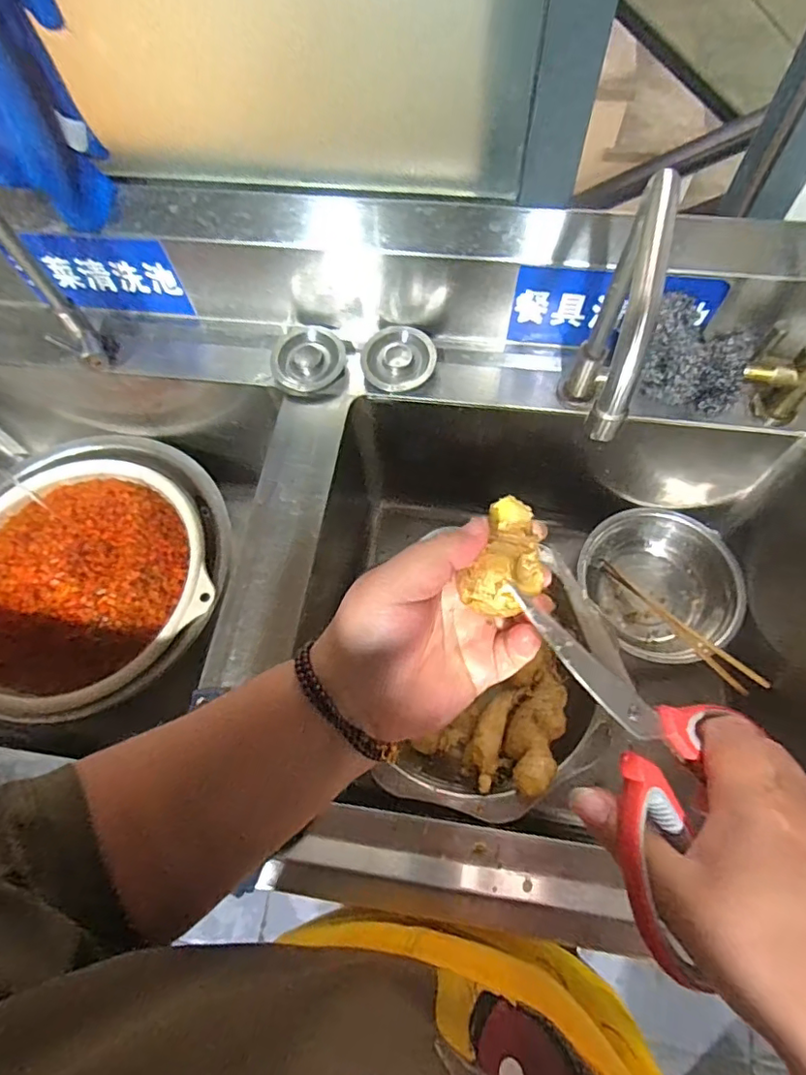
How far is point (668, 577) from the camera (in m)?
0.682
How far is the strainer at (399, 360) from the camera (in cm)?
61.5
